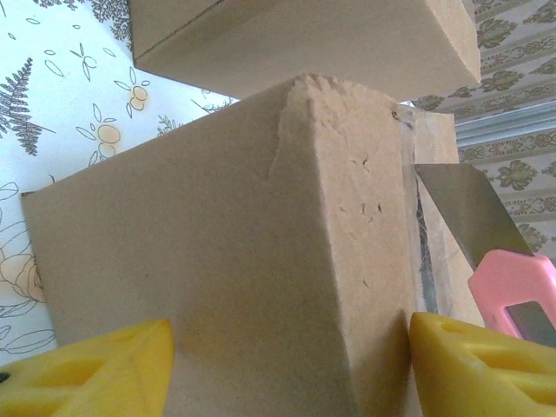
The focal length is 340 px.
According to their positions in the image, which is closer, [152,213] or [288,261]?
[288,261]

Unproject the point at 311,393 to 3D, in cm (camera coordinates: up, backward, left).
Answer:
(-3.9, -7.2, -0.6)

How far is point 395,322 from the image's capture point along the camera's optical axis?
0.084 meters

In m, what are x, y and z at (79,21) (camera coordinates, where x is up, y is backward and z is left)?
(0.107, -0.191, 0.115)

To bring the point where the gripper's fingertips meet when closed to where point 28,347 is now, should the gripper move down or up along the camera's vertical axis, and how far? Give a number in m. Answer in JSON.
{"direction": "down", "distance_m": 0.030}

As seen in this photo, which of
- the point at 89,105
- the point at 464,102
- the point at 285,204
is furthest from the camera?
the point at 464,102

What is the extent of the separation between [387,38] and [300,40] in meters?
0.052

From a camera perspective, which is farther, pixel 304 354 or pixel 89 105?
pixel 89 105

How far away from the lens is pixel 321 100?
67 mm

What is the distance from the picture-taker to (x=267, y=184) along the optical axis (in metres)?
0.071

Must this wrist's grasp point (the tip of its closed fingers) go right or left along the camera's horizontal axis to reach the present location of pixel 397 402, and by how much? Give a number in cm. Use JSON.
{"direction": "right", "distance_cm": 2.6}

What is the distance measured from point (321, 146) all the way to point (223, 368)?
0.200ft

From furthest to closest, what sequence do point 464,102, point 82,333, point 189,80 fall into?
point 464,102, point 189,80, point 82,333

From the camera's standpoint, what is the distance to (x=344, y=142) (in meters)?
0.072

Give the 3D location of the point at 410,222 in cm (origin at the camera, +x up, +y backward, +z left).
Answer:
(-0.4, -9.9, -3.8)

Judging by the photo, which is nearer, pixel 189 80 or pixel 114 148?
pixel 114 148

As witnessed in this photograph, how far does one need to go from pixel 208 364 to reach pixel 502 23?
2.094 feet

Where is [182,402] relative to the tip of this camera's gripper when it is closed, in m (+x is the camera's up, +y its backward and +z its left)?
(-0.022, -0.005, 0.031)

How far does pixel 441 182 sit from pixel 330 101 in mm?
59

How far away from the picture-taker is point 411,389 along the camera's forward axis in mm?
87

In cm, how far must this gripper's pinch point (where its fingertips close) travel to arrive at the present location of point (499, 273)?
6.6

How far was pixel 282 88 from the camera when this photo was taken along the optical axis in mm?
66

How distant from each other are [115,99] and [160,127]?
0.032m

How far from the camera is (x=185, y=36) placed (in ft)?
0.607

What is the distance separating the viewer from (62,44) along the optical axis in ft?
0.599

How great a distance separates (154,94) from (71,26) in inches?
2.19

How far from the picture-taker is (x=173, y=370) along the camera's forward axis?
0.100 meters
